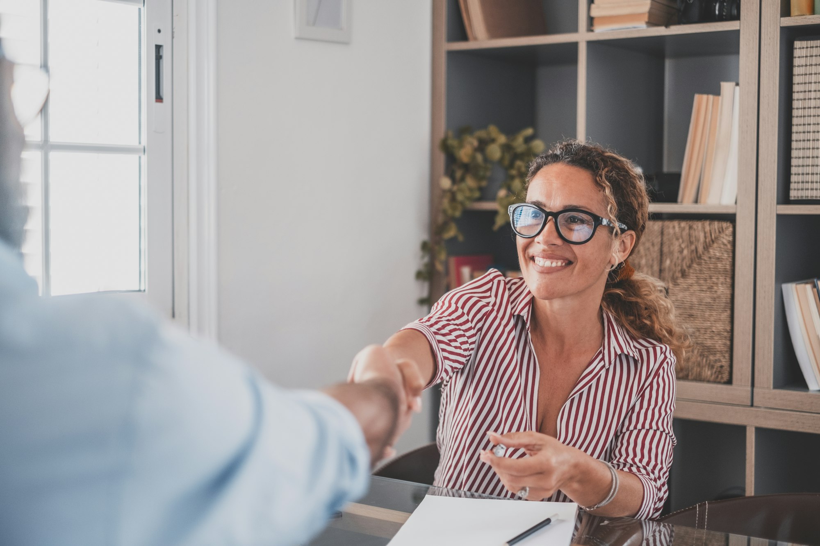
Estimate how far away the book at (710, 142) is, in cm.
240.8
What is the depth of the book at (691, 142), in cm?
244.1
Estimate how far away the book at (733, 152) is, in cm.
236.7
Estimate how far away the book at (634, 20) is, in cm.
246.9
